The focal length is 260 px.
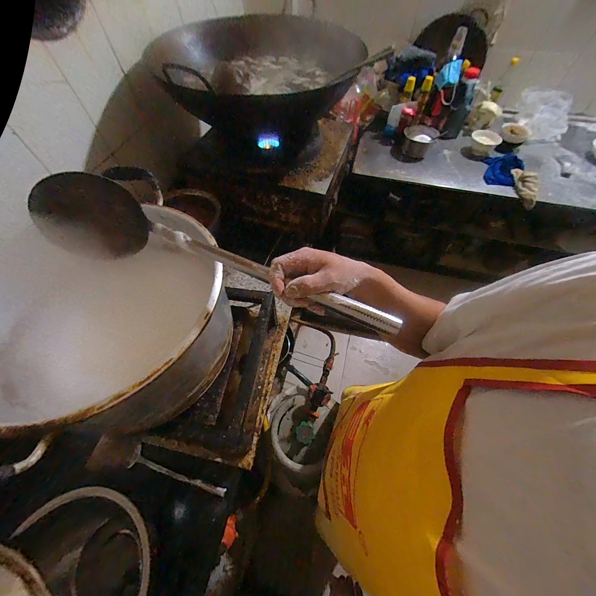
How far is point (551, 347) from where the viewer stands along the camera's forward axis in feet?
0.67

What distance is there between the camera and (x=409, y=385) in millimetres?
326

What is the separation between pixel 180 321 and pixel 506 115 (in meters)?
1.78

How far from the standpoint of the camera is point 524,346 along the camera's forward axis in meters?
0.22

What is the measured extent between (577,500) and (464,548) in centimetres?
8.8

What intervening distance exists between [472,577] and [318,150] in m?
1.05

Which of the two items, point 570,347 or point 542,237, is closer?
point 570,347

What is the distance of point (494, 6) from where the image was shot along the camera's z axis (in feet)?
3.50

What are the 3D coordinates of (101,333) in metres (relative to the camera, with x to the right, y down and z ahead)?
(-0.426, 0.077, 0.555)

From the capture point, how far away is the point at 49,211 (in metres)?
0.33

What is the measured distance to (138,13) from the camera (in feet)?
2.70

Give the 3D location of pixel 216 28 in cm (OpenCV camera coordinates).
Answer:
(-27.7, -91.5, 86.9)

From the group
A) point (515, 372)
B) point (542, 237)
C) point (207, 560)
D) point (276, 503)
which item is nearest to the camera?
point (515, 372)

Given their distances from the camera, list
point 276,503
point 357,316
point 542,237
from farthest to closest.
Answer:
1. point 542,237
2. point 276,503
3. point 357,316

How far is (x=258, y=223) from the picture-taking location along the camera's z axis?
3.332 ft

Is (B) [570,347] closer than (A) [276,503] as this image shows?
Yes

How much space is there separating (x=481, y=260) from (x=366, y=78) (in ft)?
4.16

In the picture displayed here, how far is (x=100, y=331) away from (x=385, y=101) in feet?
5.03

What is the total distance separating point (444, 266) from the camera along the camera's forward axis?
5.885ft

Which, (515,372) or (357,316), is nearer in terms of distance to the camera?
(515,372)

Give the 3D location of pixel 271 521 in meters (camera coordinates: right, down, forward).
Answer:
(-0.071, 0.601, 0.690)

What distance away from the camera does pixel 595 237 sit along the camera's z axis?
120.2 cm

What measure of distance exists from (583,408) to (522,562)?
10.4 centimetres
